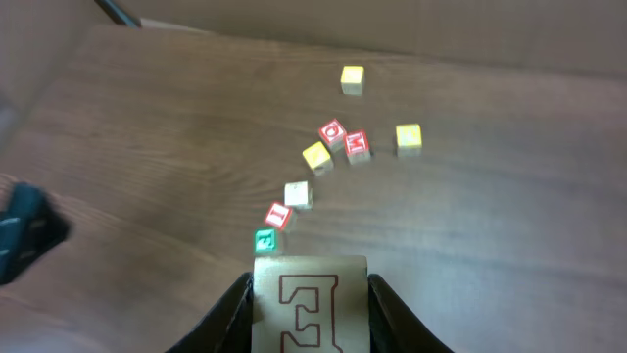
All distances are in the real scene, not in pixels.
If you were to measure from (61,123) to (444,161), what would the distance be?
0.708 metres

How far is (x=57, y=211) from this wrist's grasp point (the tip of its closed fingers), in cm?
26.4

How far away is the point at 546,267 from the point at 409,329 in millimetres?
375

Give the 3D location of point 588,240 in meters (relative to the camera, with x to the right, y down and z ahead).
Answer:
(0.303, 0.071, 0.343)

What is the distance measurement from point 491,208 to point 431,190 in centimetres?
7.0

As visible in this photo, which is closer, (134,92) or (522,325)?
(522,325)

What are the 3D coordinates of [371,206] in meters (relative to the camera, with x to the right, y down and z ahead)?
(0.080, 0.041, 0.415)

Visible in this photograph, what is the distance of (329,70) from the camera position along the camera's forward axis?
0.515 metres

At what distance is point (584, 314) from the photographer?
0.321 metres

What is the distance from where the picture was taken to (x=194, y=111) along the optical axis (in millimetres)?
551

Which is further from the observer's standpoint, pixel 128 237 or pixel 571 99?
pixel 128 237

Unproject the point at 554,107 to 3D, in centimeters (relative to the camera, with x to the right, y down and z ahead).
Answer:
(31.4, -8.7, 40.6)

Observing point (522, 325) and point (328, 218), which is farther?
point (328, 218)

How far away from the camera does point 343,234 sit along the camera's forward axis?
0.410 metres

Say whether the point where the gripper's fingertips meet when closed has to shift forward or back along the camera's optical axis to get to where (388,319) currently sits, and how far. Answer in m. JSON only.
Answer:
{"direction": "back", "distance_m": 0.027}

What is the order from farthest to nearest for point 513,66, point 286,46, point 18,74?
1. point 18,74
2. point 286,46
3. point 513,66

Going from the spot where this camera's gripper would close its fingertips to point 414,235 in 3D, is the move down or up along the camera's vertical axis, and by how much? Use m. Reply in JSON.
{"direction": "down", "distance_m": 0.039}

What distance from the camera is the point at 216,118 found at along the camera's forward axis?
1.752 feet

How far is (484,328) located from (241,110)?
0.447m

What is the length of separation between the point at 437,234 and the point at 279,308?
0.342 meters

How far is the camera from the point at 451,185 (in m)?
0.400

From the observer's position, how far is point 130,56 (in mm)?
653

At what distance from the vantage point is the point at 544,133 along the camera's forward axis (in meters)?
0.396

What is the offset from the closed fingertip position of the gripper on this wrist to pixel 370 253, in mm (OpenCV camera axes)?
(75, 62, 298)

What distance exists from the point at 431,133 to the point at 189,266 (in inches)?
15.04

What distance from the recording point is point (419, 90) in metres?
0.461

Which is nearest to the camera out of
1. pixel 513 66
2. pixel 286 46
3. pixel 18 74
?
pixel 513 66
